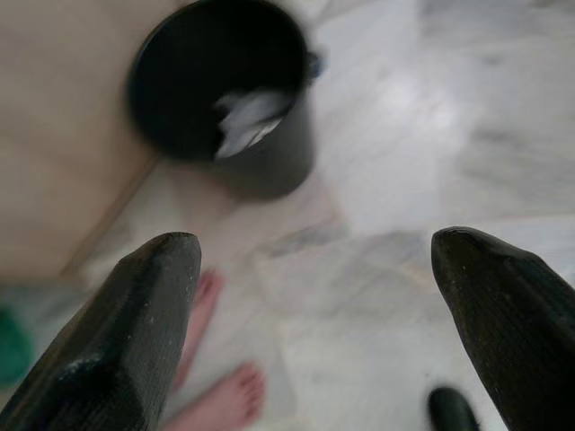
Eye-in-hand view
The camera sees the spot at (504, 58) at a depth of 31.9in.
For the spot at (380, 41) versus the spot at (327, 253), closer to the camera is the spot at (327, 253).
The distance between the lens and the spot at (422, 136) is 28.9in.
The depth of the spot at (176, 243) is 3.4in.
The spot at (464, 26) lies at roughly 32.5in from the camera.
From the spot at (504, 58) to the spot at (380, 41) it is 10.9in.
